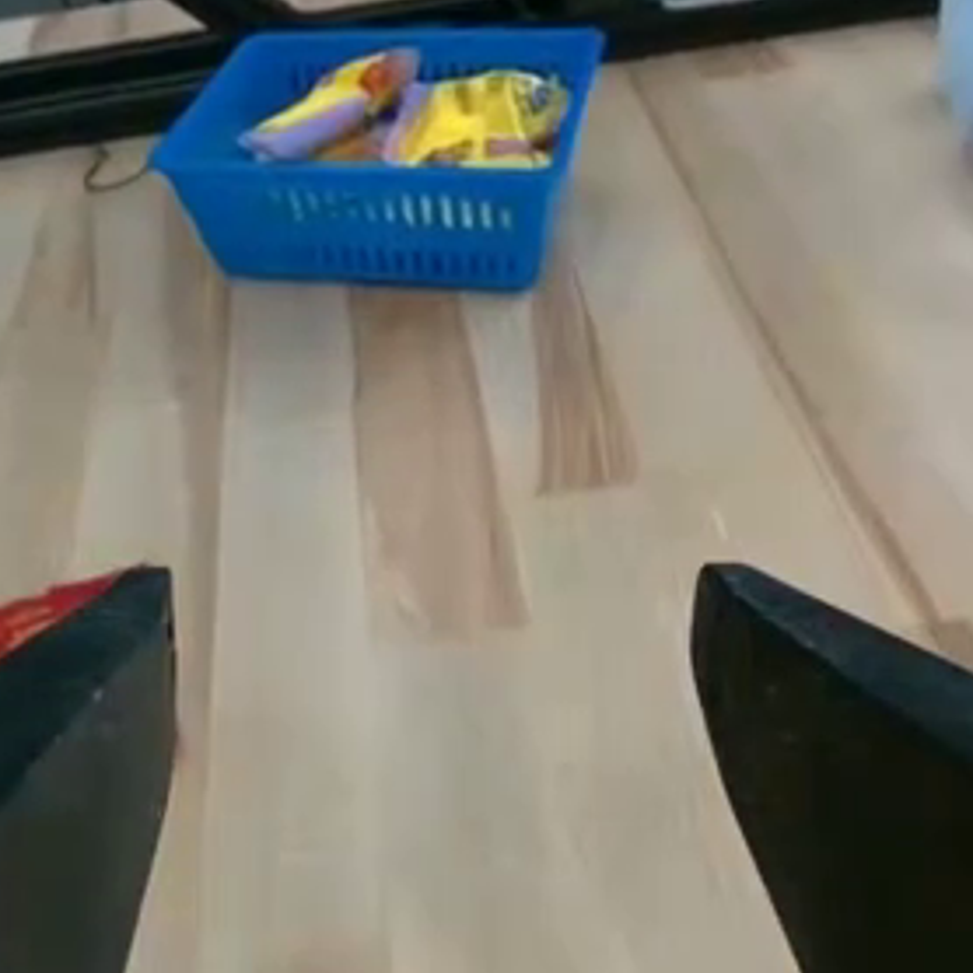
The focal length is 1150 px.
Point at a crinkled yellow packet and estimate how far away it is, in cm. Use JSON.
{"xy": [477, 120], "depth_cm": 43.0}
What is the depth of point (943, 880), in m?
0.072
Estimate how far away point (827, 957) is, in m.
0.086
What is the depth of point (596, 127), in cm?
50.4
